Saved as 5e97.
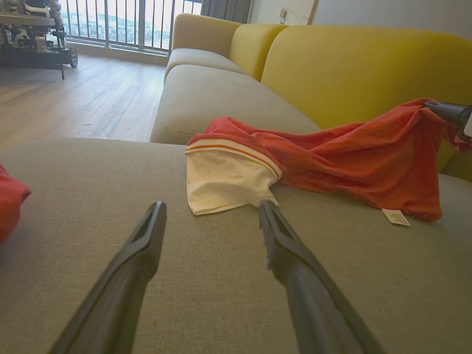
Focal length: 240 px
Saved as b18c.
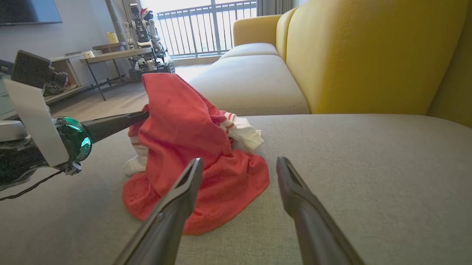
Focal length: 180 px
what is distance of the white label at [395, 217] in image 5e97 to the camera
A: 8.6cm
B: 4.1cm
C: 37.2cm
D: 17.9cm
C: 37.2cm
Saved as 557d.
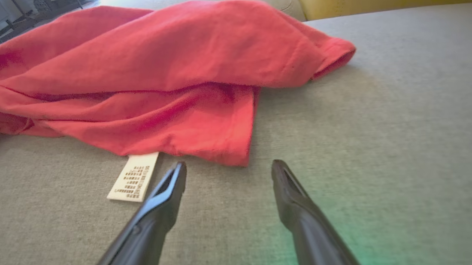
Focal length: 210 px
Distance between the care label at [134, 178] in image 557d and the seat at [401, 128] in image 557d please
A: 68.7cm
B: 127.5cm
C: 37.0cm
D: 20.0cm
D: 20.0cm
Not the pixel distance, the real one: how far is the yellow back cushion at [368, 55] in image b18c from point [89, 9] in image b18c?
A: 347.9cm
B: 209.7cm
A: 347.9cm
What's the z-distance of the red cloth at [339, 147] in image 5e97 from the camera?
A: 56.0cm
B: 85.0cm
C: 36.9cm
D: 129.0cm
C: 36.9cm
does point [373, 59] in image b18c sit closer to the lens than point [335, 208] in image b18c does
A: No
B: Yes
A: No
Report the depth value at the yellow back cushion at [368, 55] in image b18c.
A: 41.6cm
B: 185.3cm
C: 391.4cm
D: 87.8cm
A: 41.6cm
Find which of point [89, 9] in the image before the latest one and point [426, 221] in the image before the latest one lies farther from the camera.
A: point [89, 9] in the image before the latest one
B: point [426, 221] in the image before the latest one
A: point [89, 9] in the image before the latest one
